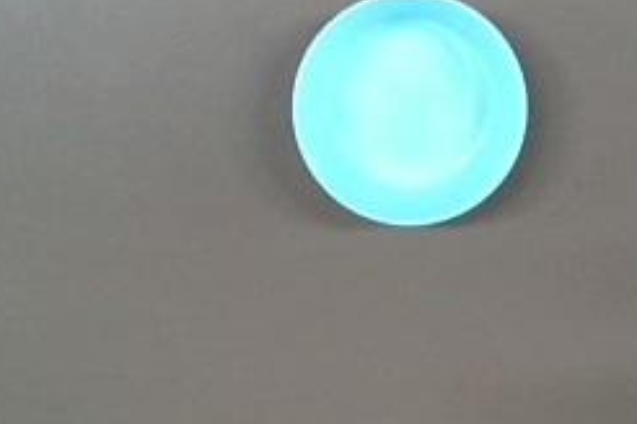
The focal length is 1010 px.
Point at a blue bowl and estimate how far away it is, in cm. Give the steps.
Pixel: (410, 94)
Edge pixels: (293, 108), (526, 108)
Apparent span = 526 - 293 = 233 px
True span ≈ 12.4 cm
Depth = focal length · true span / apparent span = 1010 · 12.4 / 233 = 53.8 cm
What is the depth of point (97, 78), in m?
0.561
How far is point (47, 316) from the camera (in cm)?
58.2
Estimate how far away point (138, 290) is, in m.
0.578
